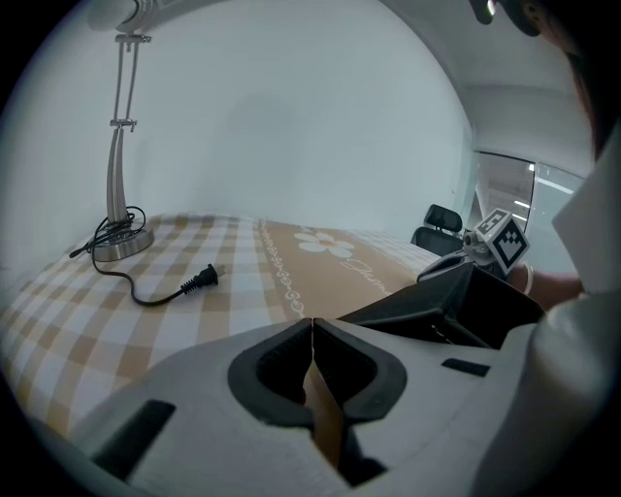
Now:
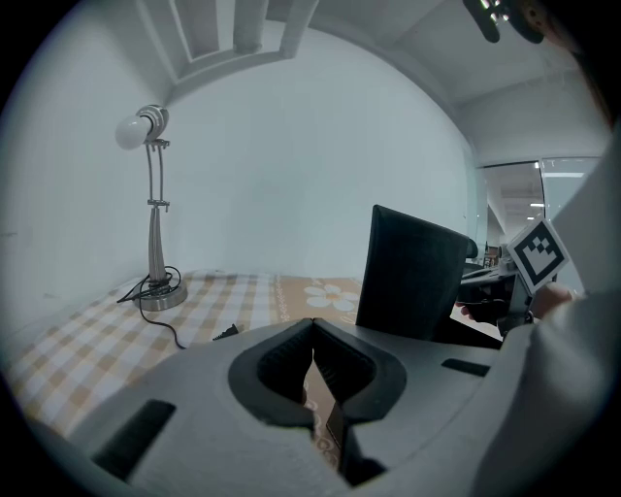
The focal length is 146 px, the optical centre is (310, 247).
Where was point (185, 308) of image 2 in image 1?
[149, 254]
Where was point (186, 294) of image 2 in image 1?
[152, 239]
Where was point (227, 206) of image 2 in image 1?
[206, 134]
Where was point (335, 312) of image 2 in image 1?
[332, 258]
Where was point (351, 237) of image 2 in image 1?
[346, 185]
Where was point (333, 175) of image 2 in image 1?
[334, 114]
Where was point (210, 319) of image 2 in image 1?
[179, 264]
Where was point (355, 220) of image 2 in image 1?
[352, 168]
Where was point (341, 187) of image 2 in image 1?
[341, 129]
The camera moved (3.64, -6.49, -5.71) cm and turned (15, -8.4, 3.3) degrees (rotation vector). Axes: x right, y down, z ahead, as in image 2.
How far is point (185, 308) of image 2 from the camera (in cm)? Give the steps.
Same point in image 1: (149, 254)
Lens distortion: too large to triangulate
Depth ≈ 27.0 cm
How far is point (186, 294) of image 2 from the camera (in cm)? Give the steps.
Same point in image 1: (152, 239)
Lens distortion: too large to triangulate
Depth ≈ 32.2 cm
